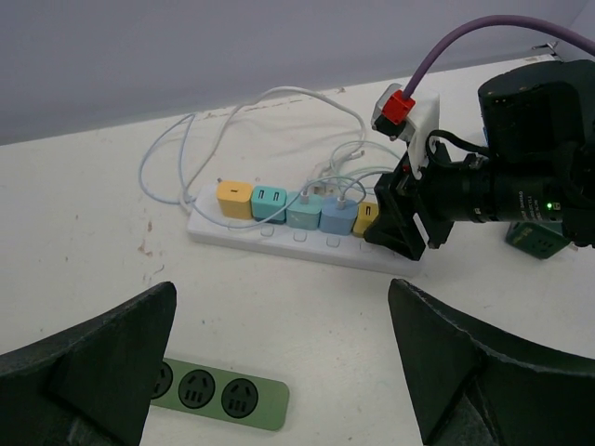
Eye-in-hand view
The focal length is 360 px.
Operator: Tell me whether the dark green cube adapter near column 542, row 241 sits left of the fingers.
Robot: No.
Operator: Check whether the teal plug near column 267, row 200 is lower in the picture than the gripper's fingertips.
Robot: No.
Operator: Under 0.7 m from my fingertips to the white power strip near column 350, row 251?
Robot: Yes.
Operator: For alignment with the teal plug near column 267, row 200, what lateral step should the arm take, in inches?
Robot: left 1.3
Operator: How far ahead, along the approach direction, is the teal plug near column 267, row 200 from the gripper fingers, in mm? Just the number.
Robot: 226
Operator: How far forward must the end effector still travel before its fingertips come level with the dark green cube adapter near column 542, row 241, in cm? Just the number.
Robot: 20.7
